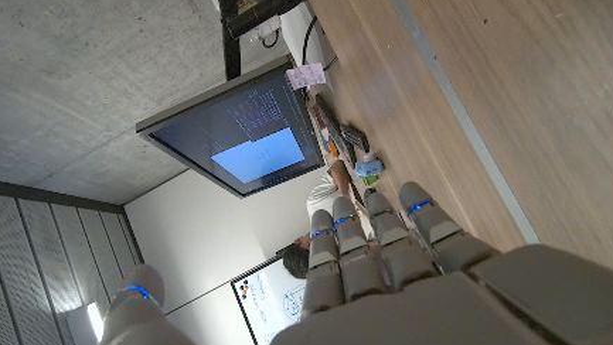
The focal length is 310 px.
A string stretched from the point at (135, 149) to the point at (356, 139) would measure 1.59 meters.
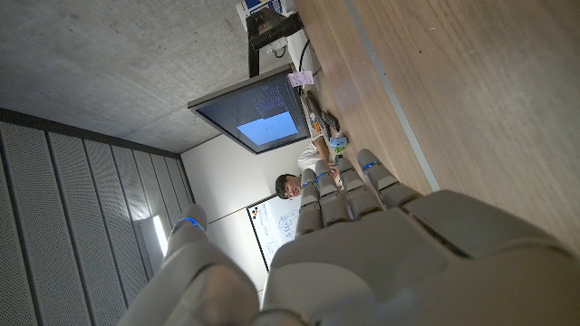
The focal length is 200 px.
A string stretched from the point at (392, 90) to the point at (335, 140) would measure 0.47 meters.
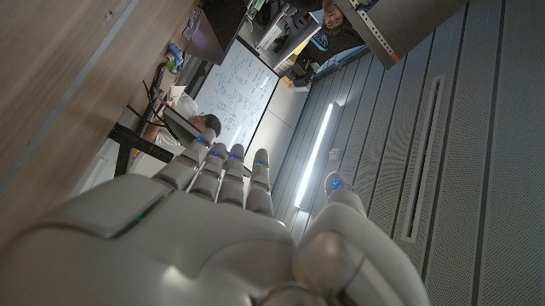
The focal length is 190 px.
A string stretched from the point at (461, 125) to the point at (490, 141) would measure 0.19 meters.
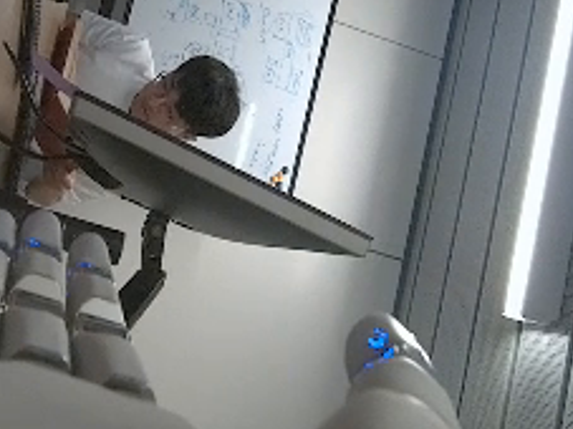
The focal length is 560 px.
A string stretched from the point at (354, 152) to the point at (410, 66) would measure 0.45 meters.
